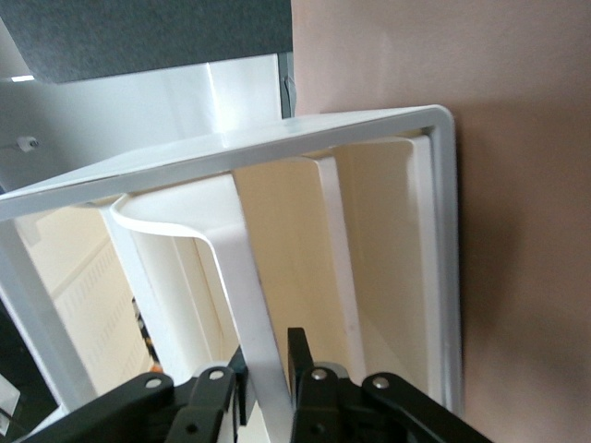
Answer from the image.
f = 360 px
Q: i need the depth for the white lip at (249, 305)
Report lengths in meters.
A: 0.124 m
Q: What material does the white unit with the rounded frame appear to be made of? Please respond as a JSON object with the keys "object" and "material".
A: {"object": "white unit with rounded frame", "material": "plastic"}
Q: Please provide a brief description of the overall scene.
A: A black gripper with visible bolts is positioned in front of a white, frame-like unit with cream-coloured panels and curved white edges inside it. The view appears tilted, with a plain brownish-pink surface along the right side and a dark grey textured panel at the top left.
